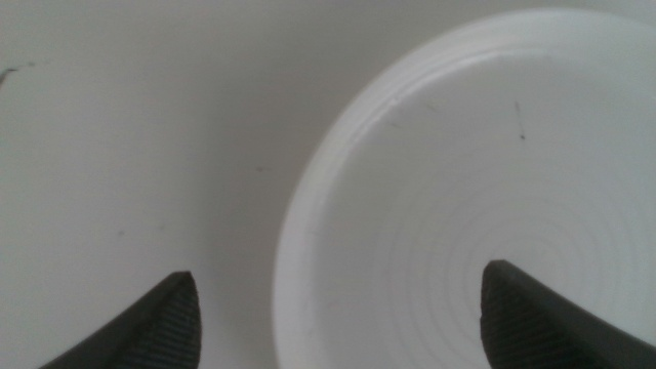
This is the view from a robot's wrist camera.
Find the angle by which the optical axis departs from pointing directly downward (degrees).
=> 6
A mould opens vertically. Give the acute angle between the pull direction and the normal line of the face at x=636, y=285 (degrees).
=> 1
